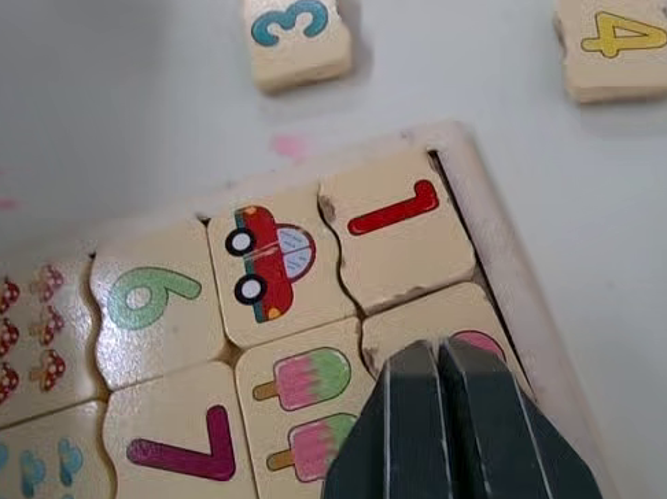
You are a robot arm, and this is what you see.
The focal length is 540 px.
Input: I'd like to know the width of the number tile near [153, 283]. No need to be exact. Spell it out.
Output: one inch
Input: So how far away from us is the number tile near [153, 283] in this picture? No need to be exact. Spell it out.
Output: five inches
